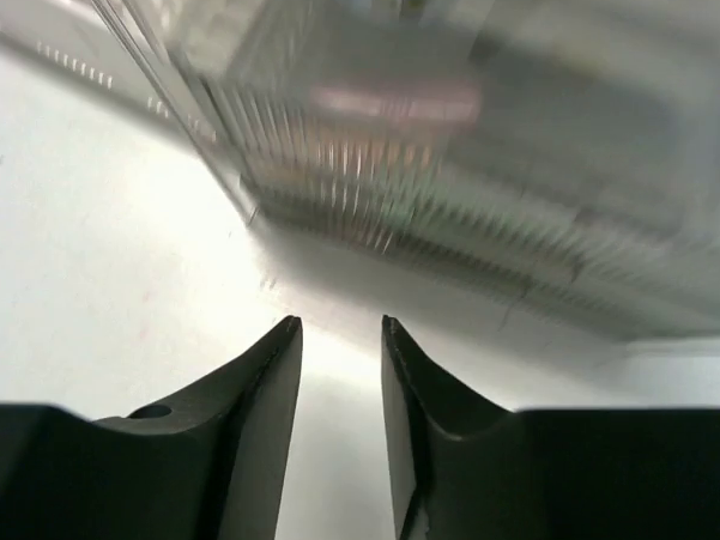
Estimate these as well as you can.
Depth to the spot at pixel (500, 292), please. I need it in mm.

273 mm

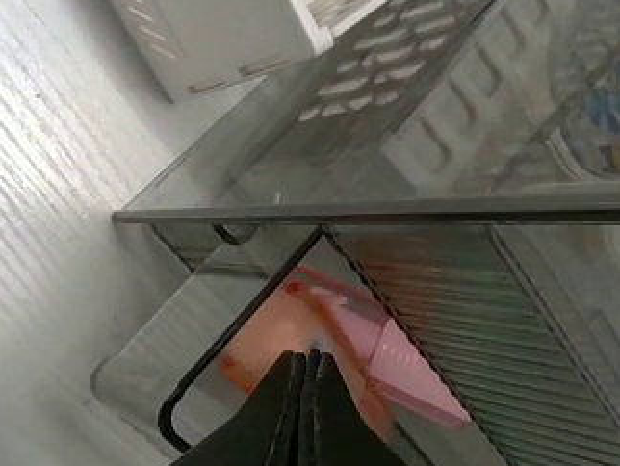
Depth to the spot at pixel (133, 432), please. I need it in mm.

252 mm

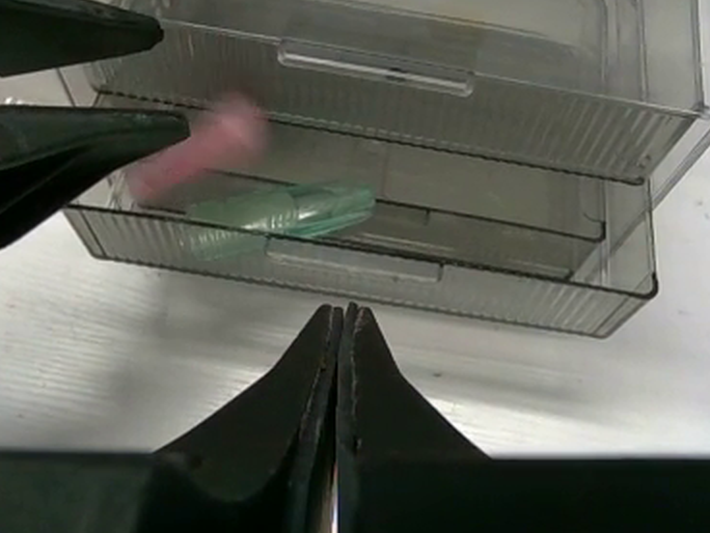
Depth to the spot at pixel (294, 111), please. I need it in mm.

311 mm

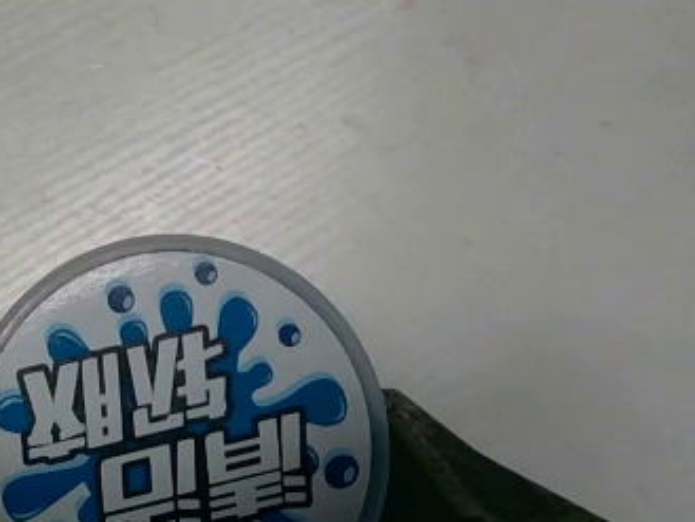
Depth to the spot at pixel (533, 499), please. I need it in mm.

95 mm

